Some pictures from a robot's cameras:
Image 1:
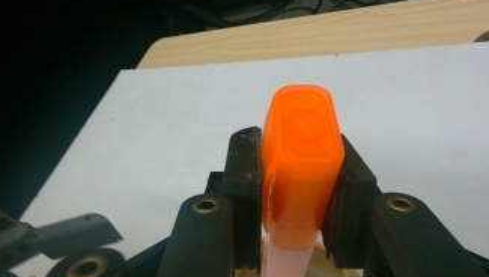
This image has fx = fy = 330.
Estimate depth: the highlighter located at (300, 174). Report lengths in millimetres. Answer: Depth: 75 mm.
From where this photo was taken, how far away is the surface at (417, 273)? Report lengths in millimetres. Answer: About 52 mm from the camera.
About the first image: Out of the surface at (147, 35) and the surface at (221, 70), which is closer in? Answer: That would be the surface at (221, 70).
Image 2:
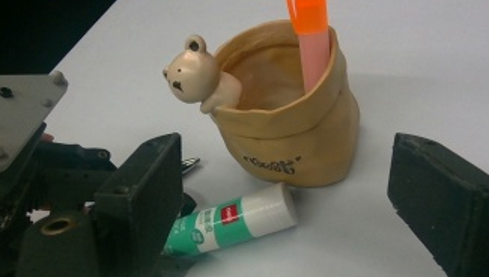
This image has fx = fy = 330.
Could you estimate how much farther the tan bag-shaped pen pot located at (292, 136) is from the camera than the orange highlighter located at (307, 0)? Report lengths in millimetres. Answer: Something like 25 mm.
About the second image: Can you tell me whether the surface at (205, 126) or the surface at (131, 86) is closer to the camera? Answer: Going with the surface at (205, 126).
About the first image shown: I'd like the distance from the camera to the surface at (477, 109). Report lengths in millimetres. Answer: It's 241 mm away.
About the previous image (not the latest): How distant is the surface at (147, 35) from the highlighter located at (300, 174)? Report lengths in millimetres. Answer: My estimate is 1404 mm.
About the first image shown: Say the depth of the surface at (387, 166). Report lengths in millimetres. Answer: That's 254 mm.
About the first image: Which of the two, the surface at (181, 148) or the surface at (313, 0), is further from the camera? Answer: The surface at (313, 0) is more distant.
